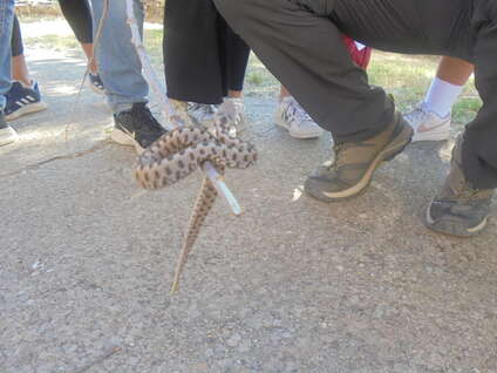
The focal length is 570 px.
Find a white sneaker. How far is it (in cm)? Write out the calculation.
Location: (295, 120)
Edges: (278, 104), (318, 136)
Apparent span = √((318 - 278)² + (136 - 104)²) = 51 px
Physical span ≈ 17.5 cm
Depth = focal length · physical span / apparent span = 570 · 17.5 / 51 = 195.6 cm
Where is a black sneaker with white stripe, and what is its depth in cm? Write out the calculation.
Location: (136, 128)
Edges: (114, 127), (165, 130)
Apparent span = √((165 - 114)² + (130 - 127)²) = 51 px
Physical span ≈ 16.2 cm
Depth = focal length · physical span / apparent span = 570 · 16.2 / 51 = 181.1 cm
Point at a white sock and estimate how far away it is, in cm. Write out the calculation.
Location: (441, 96)
Edges: (431, 112), (450, 83)
Apparent span = √((450 - 431)² + (112 - 83)²) = 35 px
Physical span ≈ 11.3 cm
Depth = focal length · physical span / apparent span = 570 · 11.3 / 35 = 184.0 cm
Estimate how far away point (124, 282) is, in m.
1.303
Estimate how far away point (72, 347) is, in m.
1.165
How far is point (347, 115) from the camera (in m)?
1.487
